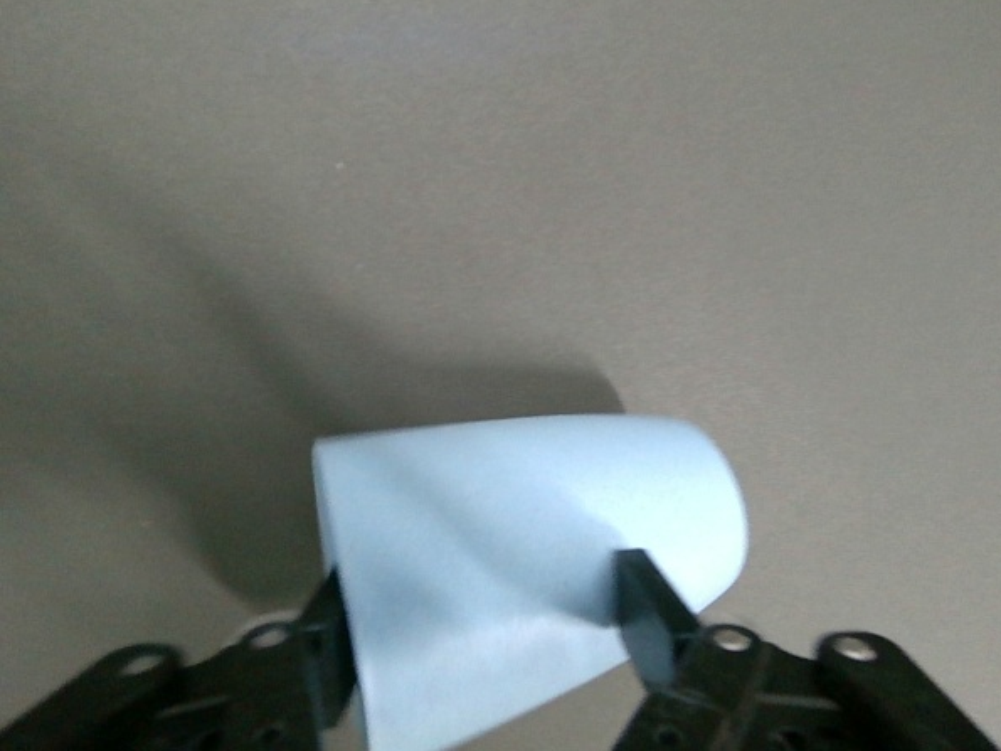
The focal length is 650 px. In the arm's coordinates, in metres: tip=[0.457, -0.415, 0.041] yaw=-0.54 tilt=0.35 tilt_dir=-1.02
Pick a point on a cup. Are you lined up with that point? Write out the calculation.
Cup: pixel (520, 549)
Spot straight below the gripper: (502, 600)
Offset right in the image ≈ -0.001 m
Offset up in the image ≈ 0.027 m
Image right, in the arm's axes = (cos(yaw), sin(yaw)) = (cos(-0.54), sin(-0.54)) = (0.858, -0.514)
Image up, in the arm's axes = (-sin(yaw), cos(yaw)) = (0.514, 0.858)
Move = offset right * image right + offset up * image up = -0.001 * (0.858, -0.514) + 0.027 * (0.514, 0.858) = (0.013, 0.024) m
New position = tip + move = (0.457, -0.415) + (0.013, 0.024) = (0.470, -0.391) m
Length of the move = sqrt(0.013^2 + 0.024^2) = 0.027 m
Lined up (within 0.02 m)? 0.027 >= 0.02, so no
